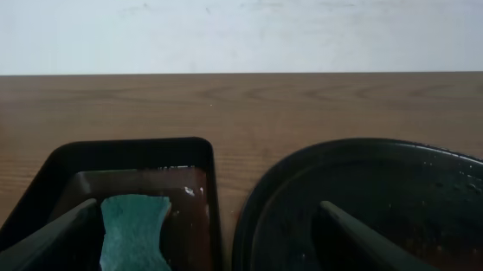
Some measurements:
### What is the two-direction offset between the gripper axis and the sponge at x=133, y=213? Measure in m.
0.069 meters left, 0.125 meters down.

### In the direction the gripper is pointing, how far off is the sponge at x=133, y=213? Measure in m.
0.124 meters.

